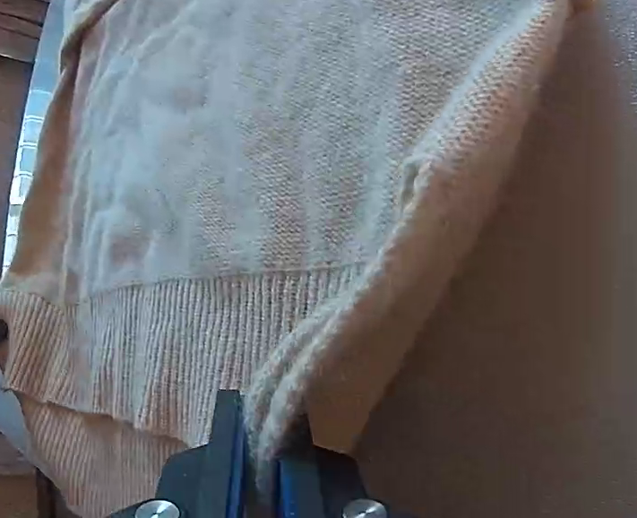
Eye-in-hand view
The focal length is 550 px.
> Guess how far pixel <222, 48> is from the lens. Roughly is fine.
24 centimetres
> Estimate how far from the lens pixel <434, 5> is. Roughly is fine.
15 centimetres
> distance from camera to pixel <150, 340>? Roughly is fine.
25 centimetres
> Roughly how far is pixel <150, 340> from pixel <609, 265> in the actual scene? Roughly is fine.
20 centimetres
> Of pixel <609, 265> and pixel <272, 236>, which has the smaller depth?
pixel <609, 265>
